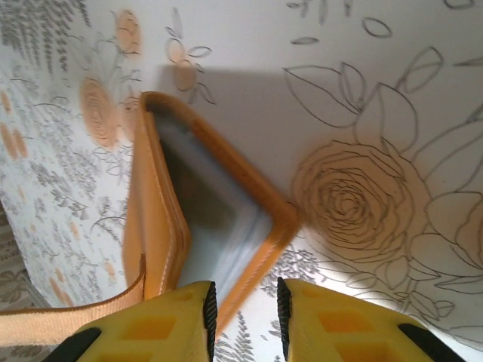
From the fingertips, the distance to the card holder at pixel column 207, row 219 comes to 1.4 in.
